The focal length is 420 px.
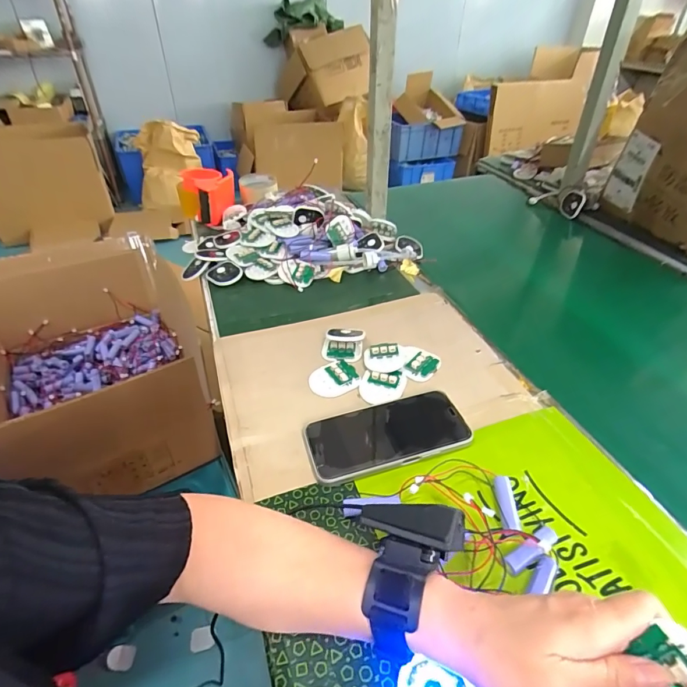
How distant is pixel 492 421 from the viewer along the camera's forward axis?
449 mm

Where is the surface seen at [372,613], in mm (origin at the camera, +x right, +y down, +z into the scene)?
(18, 164, 254)

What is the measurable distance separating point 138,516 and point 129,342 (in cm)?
62.9

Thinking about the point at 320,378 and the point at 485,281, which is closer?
the point at 320,378

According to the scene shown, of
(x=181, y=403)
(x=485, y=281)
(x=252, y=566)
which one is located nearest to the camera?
(x=252, y=566)

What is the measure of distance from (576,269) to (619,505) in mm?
718

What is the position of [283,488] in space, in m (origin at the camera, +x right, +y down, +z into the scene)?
(-0.056, 0.136, 0.393)

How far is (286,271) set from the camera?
2.244 ft

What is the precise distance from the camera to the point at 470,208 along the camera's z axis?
1.125m

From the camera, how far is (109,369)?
2.577 ft

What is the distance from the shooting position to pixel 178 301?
1008mm

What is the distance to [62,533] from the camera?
0.781 feet

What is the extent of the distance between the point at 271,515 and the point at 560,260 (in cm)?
92.3

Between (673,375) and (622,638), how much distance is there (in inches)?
33.28

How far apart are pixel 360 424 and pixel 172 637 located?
856 mm

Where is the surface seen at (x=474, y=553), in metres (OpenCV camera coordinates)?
(0.105, 0.168, 0.335)

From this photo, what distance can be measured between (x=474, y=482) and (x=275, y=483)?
0.615 ft

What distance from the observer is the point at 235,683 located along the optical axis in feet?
2.674

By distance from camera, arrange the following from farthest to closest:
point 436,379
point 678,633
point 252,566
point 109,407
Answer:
1. point 109,407
2. point 436,379
3. point 252,566
4. point 678,633

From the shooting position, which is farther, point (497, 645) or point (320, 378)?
point (320, 378)

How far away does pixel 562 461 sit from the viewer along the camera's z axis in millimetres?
413

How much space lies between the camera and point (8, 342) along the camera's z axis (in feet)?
2.581

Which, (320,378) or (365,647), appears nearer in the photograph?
(365,647)
